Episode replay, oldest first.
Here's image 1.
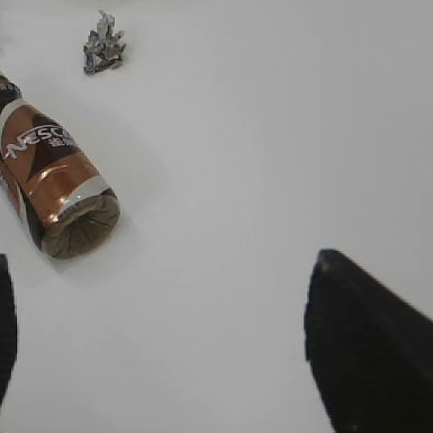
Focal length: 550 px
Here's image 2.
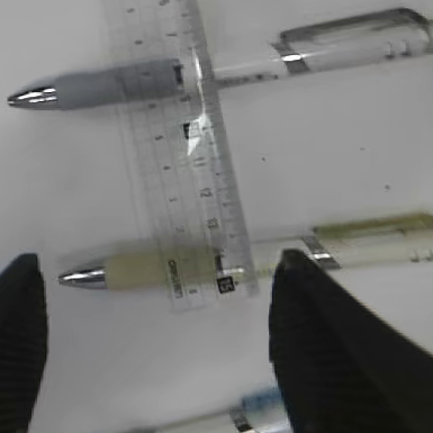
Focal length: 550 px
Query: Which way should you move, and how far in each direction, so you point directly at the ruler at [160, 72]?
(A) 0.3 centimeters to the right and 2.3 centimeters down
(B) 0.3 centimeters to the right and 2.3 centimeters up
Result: (B)
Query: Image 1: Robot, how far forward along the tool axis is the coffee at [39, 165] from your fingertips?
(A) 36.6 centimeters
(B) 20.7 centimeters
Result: (B)
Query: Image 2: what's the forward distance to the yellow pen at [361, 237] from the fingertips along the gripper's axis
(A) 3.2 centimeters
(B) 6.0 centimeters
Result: (B)
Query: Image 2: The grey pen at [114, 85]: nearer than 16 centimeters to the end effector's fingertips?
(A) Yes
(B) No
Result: (A)
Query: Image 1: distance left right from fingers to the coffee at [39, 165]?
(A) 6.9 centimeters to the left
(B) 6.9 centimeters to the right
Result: (A)
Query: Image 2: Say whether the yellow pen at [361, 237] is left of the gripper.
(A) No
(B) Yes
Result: (A)
